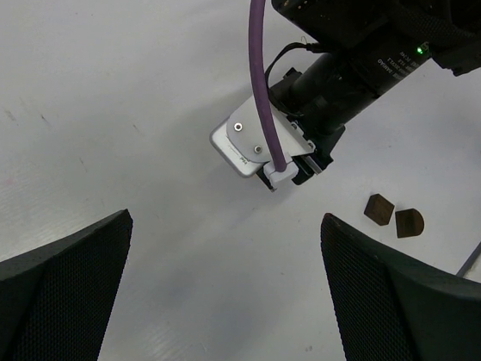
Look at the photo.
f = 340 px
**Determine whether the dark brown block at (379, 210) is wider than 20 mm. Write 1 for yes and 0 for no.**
1

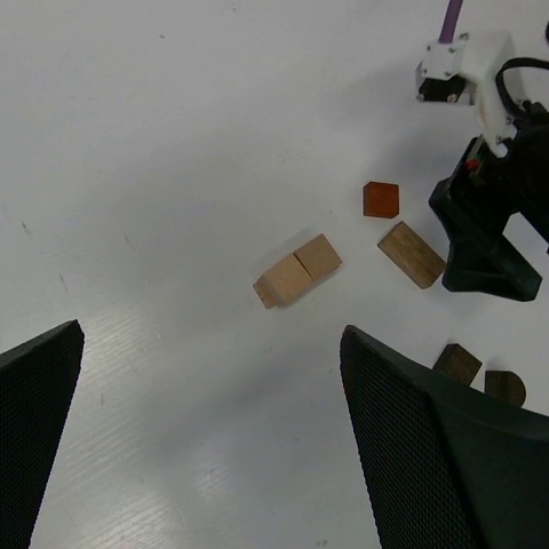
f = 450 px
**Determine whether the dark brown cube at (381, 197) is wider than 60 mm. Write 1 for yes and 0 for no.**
0

